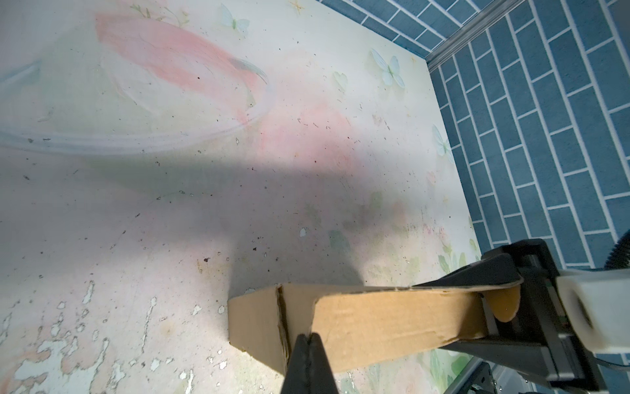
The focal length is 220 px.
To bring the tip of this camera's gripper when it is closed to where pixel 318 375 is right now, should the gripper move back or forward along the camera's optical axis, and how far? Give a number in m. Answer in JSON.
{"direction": "back", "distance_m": 0.025}

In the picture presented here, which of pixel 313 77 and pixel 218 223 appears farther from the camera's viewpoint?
pixel 313 77

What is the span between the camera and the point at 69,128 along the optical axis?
0.19 meters

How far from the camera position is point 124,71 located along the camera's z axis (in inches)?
8.88

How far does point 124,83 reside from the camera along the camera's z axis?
8.80 inches

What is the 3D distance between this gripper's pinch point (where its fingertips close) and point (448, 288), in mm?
112

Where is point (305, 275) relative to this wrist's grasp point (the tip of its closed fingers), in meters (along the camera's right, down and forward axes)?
(0.000, 0.023, 0.194)

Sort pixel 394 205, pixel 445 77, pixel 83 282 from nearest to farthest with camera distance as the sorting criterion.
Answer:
pixel 83 282, pixel 394 205, pixel 445 77

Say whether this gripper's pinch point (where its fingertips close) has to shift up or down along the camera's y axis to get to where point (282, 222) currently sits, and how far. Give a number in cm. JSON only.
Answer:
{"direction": "up", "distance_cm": 4.2}

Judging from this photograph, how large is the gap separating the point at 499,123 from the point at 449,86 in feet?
0.59

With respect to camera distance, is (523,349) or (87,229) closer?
(523,349)

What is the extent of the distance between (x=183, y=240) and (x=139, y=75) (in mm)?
169

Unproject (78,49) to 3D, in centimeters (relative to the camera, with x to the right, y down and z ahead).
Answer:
(-21.5, -14.7, 20.9)

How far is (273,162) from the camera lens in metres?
0.30

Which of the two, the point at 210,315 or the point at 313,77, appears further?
the point at 313,77

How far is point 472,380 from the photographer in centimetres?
42.4

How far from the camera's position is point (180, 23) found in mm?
268

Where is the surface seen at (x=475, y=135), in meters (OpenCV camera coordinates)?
(0.482, -0.213, 0.628)

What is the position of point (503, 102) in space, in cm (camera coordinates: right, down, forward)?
(51.2, -27.4, 57.5)

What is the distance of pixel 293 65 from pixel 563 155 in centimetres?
62.6

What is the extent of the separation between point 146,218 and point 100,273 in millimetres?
54

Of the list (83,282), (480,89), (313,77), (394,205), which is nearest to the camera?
(83,282)

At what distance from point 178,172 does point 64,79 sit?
11.5cm

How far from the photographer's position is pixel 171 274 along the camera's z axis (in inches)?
8.32

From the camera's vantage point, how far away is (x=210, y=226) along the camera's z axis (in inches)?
9.41

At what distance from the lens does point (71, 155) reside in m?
0.19

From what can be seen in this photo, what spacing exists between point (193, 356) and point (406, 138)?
1.729 feet
